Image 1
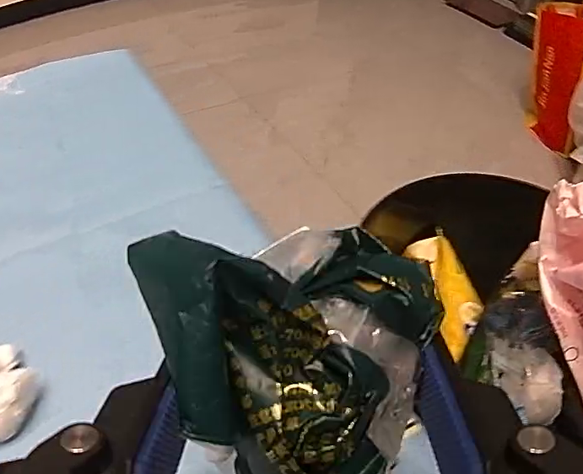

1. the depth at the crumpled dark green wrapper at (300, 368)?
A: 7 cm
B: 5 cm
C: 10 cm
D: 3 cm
C: 10 cm
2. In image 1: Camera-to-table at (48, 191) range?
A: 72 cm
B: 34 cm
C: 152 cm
B: 34 cm
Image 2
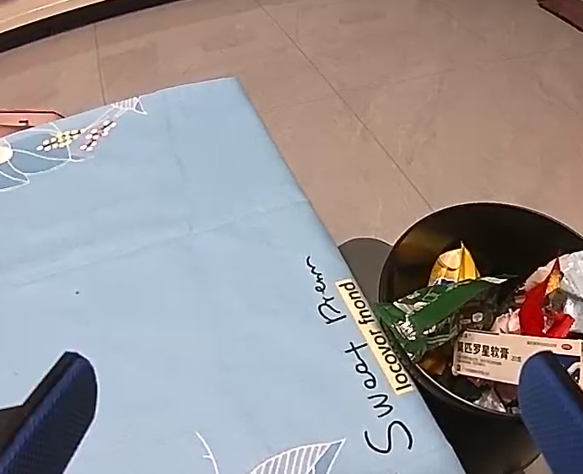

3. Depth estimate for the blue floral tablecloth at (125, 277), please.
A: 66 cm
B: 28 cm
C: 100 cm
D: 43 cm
D: 43 cm
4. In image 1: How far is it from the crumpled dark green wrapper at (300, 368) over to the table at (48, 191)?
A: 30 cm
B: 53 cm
A: 30 cm
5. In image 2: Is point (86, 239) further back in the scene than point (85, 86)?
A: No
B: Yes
A: No
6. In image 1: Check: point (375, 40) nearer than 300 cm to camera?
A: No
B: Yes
B: Yes
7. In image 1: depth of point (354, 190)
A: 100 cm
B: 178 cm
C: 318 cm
A: 100 cm
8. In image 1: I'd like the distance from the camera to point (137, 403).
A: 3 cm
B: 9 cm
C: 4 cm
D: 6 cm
B: 9 cm
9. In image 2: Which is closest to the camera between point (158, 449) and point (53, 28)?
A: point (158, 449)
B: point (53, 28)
A: point (158, 449)
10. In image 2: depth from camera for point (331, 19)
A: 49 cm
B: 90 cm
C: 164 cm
C: 164 cm
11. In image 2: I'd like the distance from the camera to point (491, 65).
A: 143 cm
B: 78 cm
A: 143 cm
